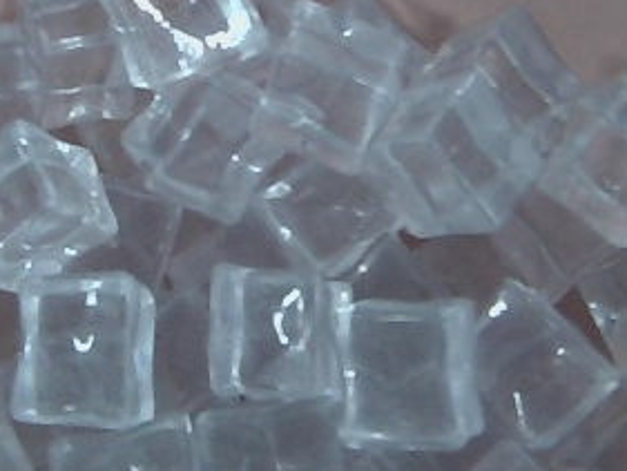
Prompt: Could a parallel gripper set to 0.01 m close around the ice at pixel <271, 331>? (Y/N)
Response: N

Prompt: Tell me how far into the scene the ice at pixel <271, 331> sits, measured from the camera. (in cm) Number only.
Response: 18.1

